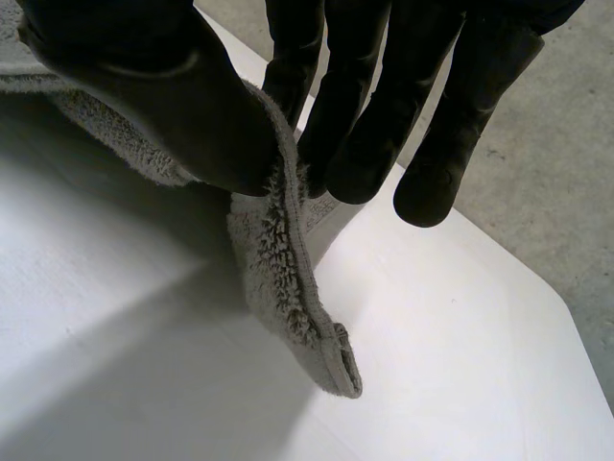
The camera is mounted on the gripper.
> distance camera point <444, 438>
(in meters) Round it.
0.21m or so.
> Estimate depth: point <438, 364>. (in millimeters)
I'd estimate 256mm.
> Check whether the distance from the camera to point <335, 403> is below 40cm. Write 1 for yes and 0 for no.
1
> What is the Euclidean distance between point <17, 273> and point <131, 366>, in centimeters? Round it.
Around 6cm, point to point.
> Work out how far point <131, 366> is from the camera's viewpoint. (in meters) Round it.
0.14m from the camera.
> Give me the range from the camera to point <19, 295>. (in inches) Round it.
Somewhere near 5in.
